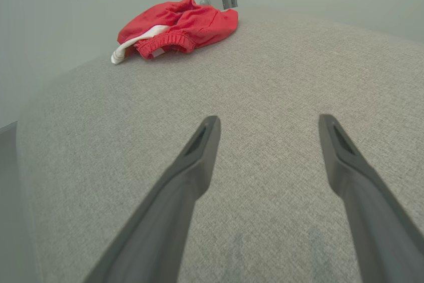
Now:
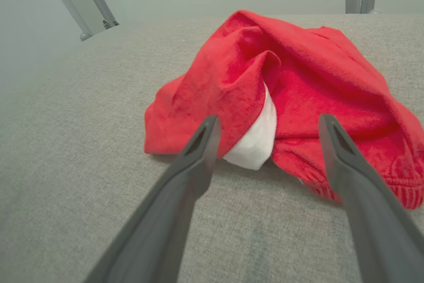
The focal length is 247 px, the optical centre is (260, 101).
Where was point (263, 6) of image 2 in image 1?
[400, 26]
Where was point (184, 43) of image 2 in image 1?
[335, 57]
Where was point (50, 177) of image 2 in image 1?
hidden
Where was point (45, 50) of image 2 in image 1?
hidden
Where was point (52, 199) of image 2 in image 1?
hidden
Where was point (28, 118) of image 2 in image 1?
[158, 87]
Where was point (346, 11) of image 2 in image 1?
out of view
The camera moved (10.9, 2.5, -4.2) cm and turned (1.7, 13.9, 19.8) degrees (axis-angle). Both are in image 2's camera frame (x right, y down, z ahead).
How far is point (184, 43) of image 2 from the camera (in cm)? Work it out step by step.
Match in image 1: (335, 57)
Lens distortion: small
Without the rotation = (335, 57) rotated by (-1.7, -13.9, -19.8) degrees = (257, 54)
Disparity in x = 257 - 184 = 73 px
Pixels from centre = 257 - 260 = -3 px
Depth = (focal length * move right - pixels from centre * move ahead) / disparity = (247 * 10.9 - (-3) * (-4.2)) / 73 = (2692.3 - 12.6) / 73 = 2679.7 / 73 = 36.7 cm
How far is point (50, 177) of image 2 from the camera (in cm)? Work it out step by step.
Match in image 1: hidden, so can't triangulate
Depth: about 22.5 cm
